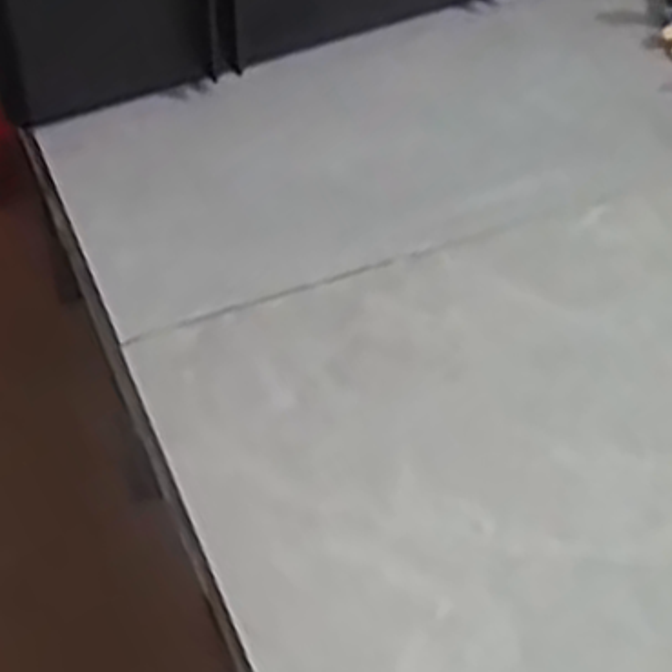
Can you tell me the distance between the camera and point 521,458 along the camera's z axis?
0.404m

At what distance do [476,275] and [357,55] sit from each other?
126 millimetres

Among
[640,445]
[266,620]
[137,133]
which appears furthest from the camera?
[137,133]

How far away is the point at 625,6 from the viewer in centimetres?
56.5

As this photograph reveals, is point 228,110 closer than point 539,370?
No

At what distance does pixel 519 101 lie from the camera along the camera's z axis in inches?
20.69

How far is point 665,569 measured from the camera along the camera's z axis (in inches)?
14.85

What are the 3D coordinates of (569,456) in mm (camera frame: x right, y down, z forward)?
(65, 33, 402)

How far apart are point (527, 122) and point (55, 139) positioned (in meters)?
0.175

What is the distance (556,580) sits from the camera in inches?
14.78

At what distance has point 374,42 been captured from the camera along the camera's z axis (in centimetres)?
54.6

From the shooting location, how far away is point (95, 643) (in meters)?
2.096

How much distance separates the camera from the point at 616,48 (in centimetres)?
54.5

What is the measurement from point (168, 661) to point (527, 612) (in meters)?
1.636

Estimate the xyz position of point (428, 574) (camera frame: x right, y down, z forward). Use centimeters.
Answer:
(2.4, 6.2, 38.0)

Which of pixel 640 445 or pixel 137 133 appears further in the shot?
pixel 137 133

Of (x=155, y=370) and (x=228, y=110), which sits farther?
(x=228, y=110)

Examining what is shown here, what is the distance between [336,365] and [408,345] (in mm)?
24

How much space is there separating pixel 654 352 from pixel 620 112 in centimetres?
12.7

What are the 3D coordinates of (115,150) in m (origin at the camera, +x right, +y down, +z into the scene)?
(-0.081, -0.068, 0.507)

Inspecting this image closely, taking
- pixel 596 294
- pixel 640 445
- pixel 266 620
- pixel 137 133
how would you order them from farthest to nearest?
pixel 137 133 → pixel 596 294 → pixel 640 445 → pixel 266 620

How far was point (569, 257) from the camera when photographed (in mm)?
465

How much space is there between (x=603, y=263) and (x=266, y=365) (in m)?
0.116
